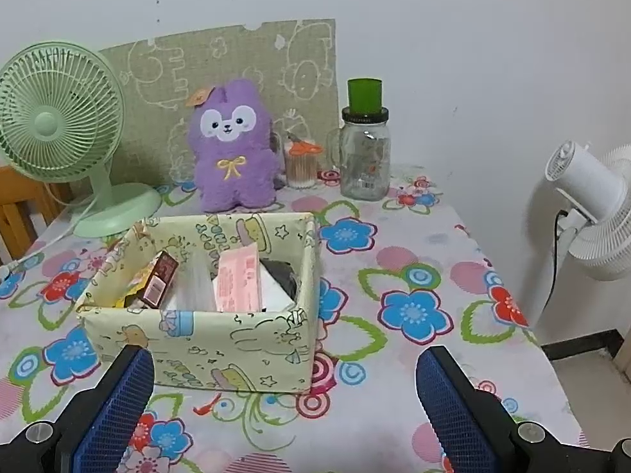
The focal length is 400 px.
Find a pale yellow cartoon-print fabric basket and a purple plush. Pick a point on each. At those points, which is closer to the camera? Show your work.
Pale yellow cartoon-print fabric basket: at (235, 352), depth ≈ 29.6 cm
Purple plush: at (228, 135), depth ≈ 59.4 cm
Depths: 29.6 < 59.4
Closer: pale yellow cartoon-print fabric basket
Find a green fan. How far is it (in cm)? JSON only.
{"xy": [56, 97], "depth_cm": 43.6}
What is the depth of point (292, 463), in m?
0.272
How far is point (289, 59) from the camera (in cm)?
62.7
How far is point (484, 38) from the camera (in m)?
0.587
